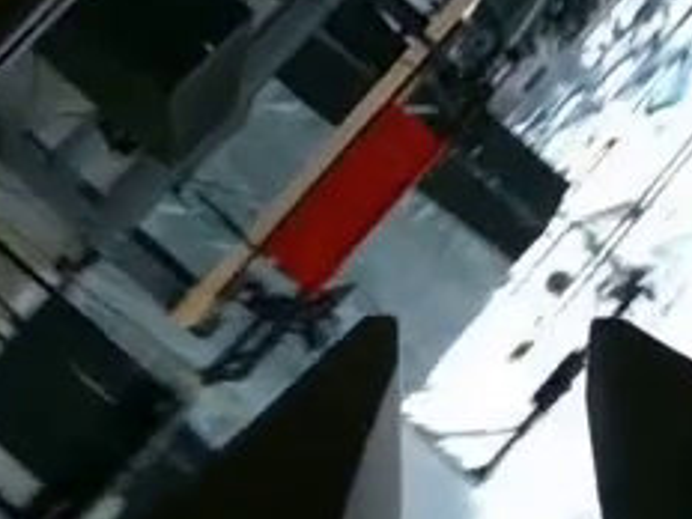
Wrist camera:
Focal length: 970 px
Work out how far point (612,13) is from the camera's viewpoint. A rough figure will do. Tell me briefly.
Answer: Somewhere near 10 ft.
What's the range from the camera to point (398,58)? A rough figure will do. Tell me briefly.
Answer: Maybe 7 ft.
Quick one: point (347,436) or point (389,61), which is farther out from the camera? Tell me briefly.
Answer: Point (389,61) is further.
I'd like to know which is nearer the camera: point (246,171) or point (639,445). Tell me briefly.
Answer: It's point (639,445).
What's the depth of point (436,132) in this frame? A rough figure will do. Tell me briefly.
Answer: That's 7 ft.
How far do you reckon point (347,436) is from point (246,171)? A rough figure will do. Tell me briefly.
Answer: 7 ft or so.
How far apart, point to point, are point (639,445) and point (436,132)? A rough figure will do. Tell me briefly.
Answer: Just about 7 ft.
